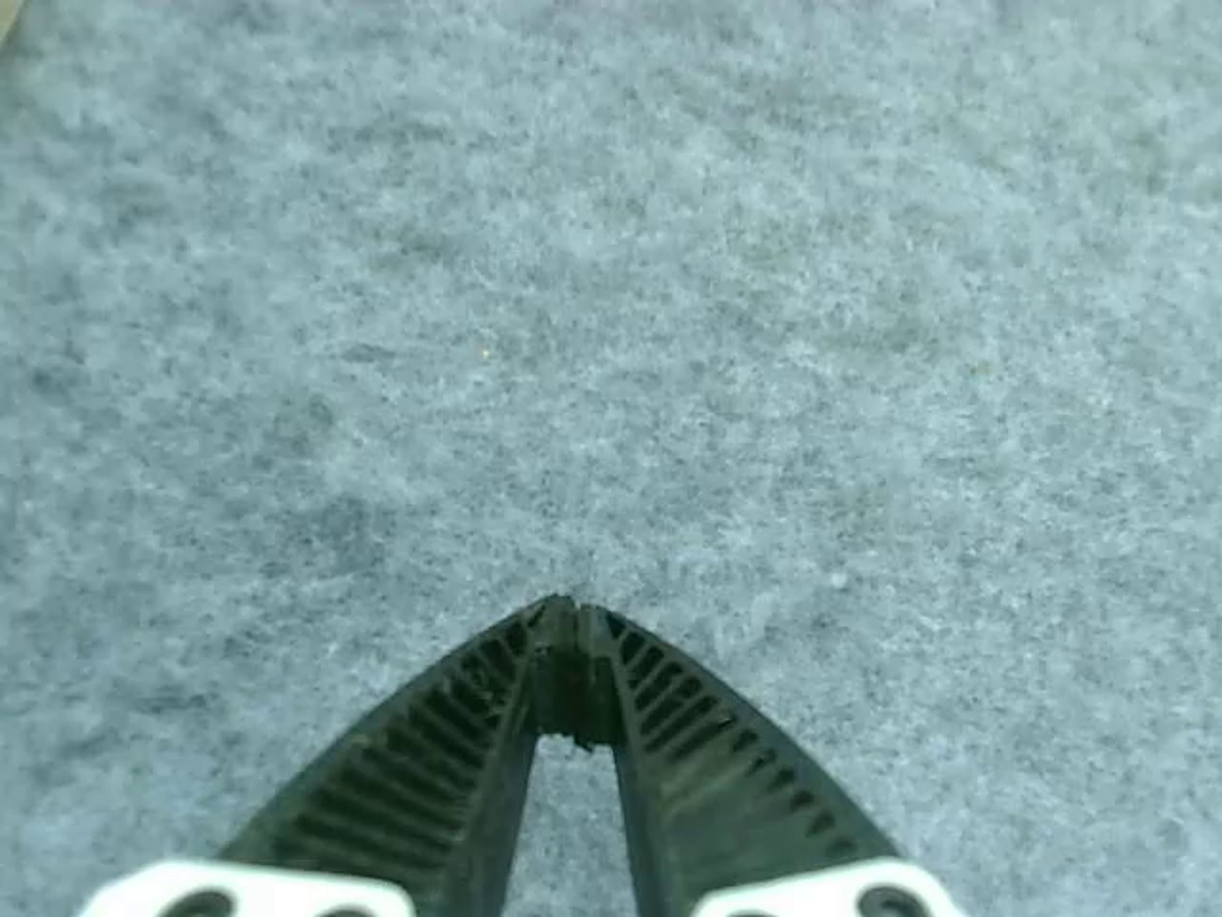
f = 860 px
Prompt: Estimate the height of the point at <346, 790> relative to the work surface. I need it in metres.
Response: 0.049 m

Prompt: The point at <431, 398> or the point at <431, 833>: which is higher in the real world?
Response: The point at <431, 833>

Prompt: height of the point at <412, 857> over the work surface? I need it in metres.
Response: 0.055 m

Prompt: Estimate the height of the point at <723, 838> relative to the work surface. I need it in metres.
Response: 0.059 m

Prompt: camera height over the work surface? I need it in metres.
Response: 0.140 m

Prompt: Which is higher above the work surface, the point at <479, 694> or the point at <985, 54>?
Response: The point at <479, 694>

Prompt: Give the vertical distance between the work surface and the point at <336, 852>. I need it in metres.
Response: 0.055 m

